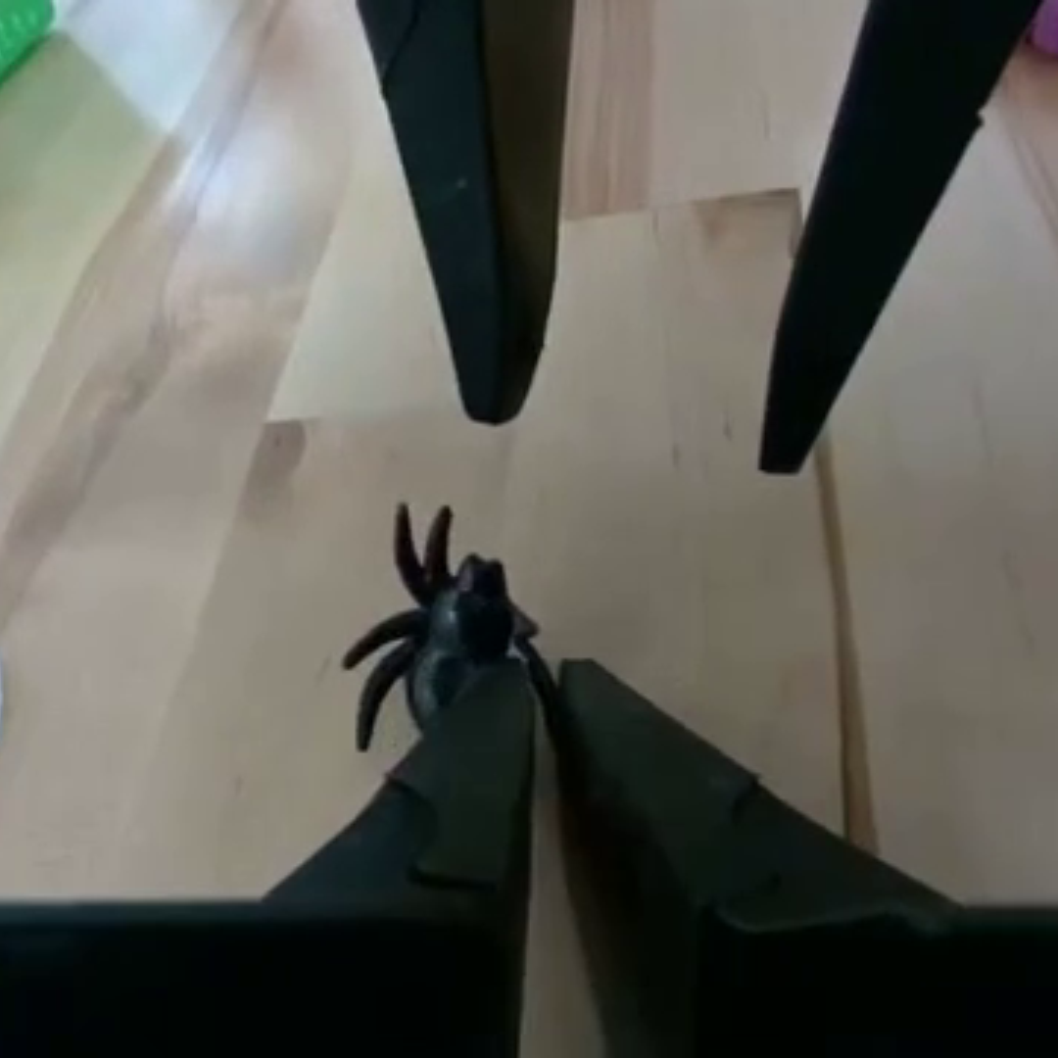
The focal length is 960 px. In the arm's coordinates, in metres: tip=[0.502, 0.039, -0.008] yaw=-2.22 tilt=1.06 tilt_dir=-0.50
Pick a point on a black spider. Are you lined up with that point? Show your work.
Black spider: at (436, 624)
Where the gripper would land if lowered straight down: (554, 724)
Error right in the image: about -0.012 m
Error up in the image: about 0.011 m
Image right, in the arm's axes = (cos(yaw), sin(yaw)) = (cos(-2.22), sin(-2.22)) = (-0.605, -0.797)
Image up, in the arm's axes = (-sin(yaw), cos(yaw)) = (0.797, -0.605)
Move = error right * image right + error up * image up = -0.012 * (-0.605, -0.797) + 0.011 * (0.797, -0.605) = (0.016, 0.003) m
Goal = tip + move = (0.502, 0.039) + (0.016, 0.003) = (0.518, 0.042) m
Distance to move = sqrt(0.016^2 + 0.003^2) = 0.016 m
Lined up (within 0.02 m)? 0.016 < 0.02, so yes
